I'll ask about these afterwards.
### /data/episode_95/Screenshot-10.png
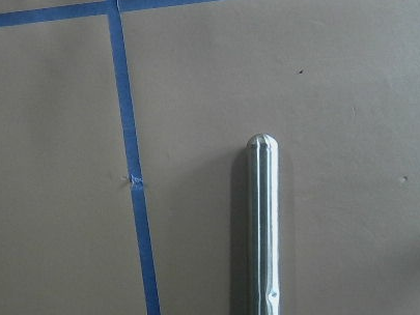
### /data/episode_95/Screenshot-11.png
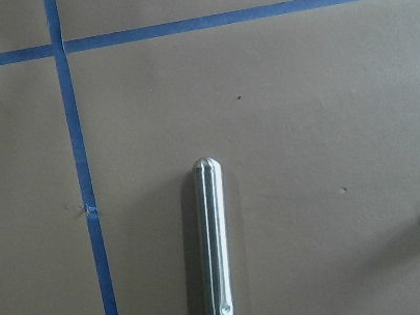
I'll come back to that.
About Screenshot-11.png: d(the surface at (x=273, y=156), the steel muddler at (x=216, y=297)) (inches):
5
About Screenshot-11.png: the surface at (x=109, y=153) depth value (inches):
15
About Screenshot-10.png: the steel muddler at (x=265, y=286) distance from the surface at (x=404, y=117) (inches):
7
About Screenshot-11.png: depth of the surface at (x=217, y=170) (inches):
15
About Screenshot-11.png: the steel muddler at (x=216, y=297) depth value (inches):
15
